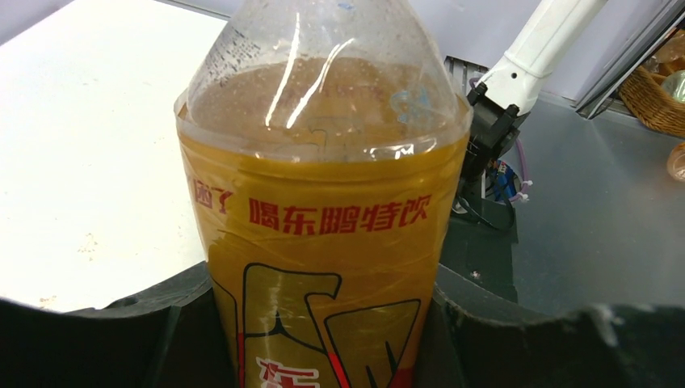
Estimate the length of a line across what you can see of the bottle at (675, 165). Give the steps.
Real span ~ 5.5 cm
Endpoints: (675, 147), (675, 179)
Span in pixels = 179 - 147 = 32 px
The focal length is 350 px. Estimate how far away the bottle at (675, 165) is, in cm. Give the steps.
Depth = focal length * real span / span in pixels = 350 * 5.5 / 32 = 60.2 cm
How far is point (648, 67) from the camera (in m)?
0.725
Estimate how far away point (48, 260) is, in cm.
38.9
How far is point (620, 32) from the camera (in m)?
0.605
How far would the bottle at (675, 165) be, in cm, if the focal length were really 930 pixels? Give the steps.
Depth = focal length * real span / span in pixels = 930 * 5.5 / 32 = 159.8 cm
